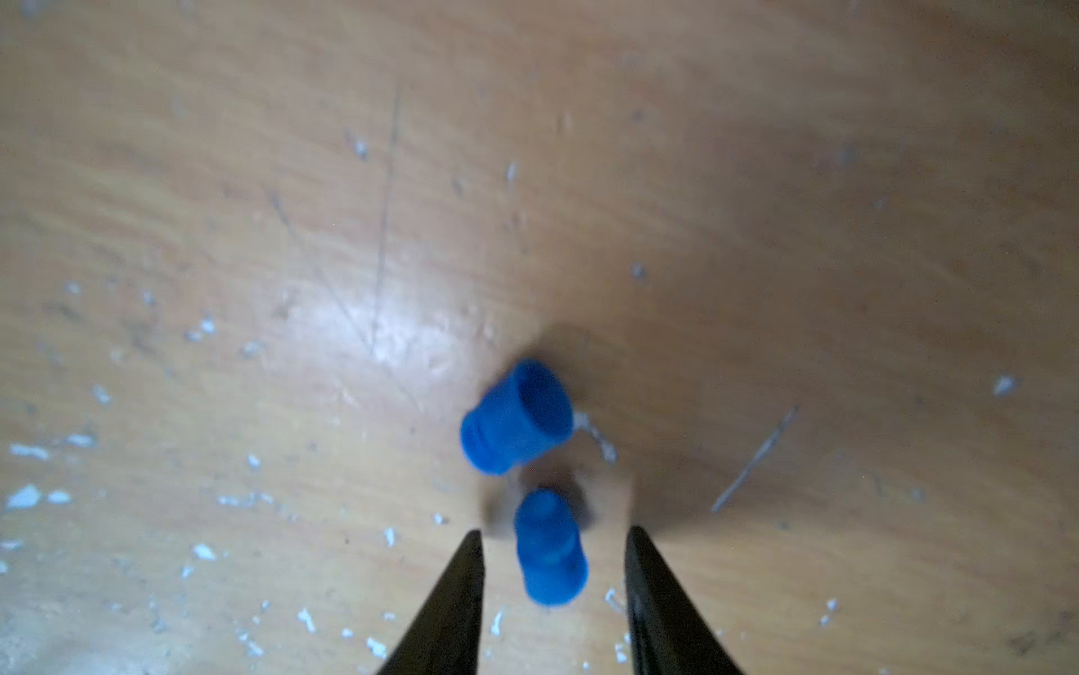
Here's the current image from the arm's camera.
**Question:** How wide do my fingers need to spread to hold the small blue stopper located at (551, 556)? (in m)
**Answer:** about 0.014 m

**Question:** What distance is the small blue stopper located at (551, 556) from the camera at? (in m)
**Answer:** about 0.080 m

